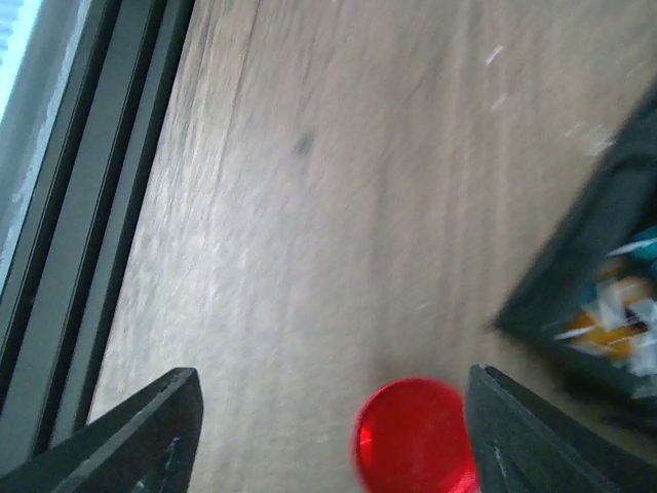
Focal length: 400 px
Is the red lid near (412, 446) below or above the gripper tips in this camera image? In the camera image, the red lid near (412, 446) is below the gripper tips.
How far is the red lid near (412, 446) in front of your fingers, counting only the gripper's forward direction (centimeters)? That'd be 6.9 cm.
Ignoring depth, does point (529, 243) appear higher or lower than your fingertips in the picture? Point (529, 243) is higher in the picture.
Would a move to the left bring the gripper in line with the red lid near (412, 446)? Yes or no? No.
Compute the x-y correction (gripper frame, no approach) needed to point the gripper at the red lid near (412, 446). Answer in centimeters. Shift 4.1 cm to the right and 10.6 cm down.
